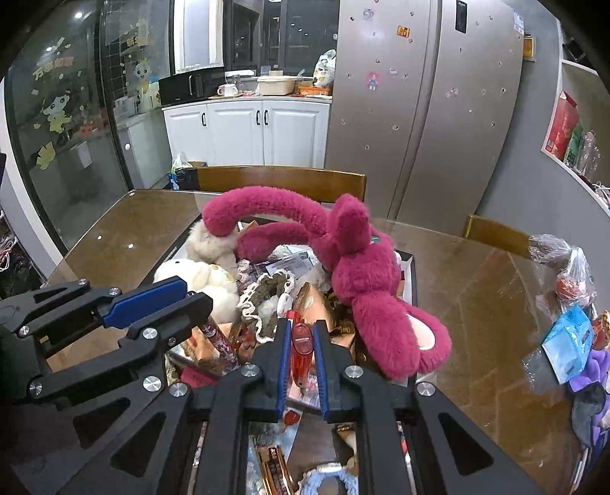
Farther one, the small case at x=302, y=337 or the spot at x=137, y=347? Answer in a sentence.
I think the small case at x=302, y=337.
I want to know how far the spot at x=225, y=219 is from the small case at x=302, y=337. [cm] Tell me briefly.
Approximately 16.0 centimeters.
I need to know if the spot at x=264, y=181 is closer than 100 centimeters to the camera. Answer yes or no.
Yes.
the depth at the spot at x=229, y=392 (cm)? Tell me briefly.
6.6 centimeters or so.
